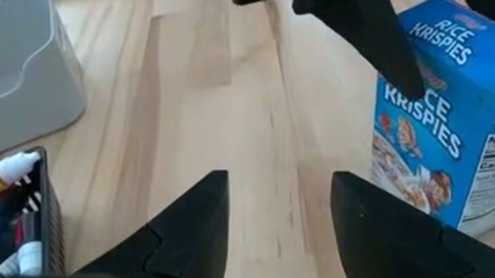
Distance between end-effector fingertips and the black basket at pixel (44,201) (cm)? Answer: 20.7 cm
